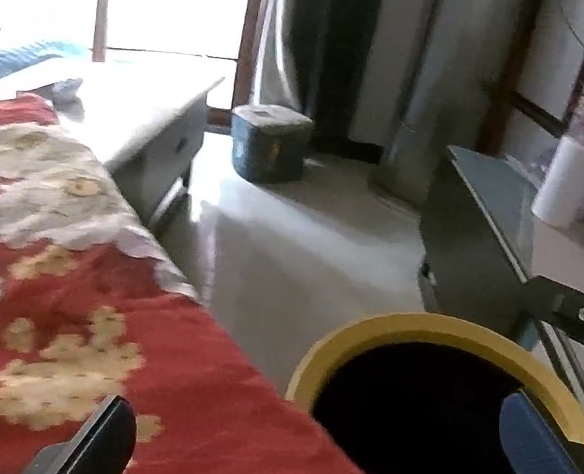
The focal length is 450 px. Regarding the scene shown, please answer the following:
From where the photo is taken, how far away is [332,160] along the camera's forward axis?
2.067m

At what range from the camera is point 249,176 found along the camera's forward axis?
1.753 meters

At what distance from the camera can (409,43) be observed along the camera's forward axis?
5.891 ft

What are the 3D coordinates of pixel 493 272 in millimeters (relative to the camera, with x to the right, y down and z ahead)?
(389, 63, 811)

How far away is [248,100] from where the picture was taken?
2.187m

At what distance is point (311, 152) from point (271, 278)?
0.912 m

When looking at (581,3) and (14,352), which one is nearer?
(14,352)

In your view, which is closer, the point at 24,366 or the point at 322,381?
the point at 24,366

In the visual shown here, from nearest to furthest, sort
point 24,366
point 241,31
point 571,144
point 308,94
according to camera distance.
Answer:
1. point 24,366
2. point 571,144
3. point 308,94
4. point 241,31

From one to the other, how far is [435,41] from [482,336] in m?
1.467

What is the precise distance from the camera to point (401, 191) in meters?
1.810

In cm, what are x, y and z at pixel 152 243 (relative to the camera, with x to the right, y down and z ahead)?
(-10.4, 0.3, 32.4)

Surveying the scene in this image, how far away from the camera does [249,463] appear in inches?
7.33

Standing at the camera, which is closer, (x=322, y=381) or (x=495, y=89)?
(x=322, y=381)

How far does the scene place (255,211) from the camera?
158.5cm

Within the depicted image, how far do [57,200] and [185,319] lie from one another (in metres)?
0.163

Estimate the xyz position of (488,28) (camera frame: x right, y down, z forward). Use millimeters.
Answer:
(712, -794, 1437)

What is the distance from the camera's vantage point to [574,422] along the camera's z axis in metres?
0.314

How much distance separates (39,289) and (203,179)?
1.499 meters

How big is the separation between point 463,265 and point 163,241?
858 mm

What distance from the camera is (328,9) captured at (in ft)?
5.402

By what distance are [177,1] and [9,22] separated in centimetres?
103.5

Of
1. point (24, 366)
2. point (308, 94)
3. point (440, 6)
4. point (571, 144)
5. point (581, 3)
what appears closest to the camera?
point (24, 366)
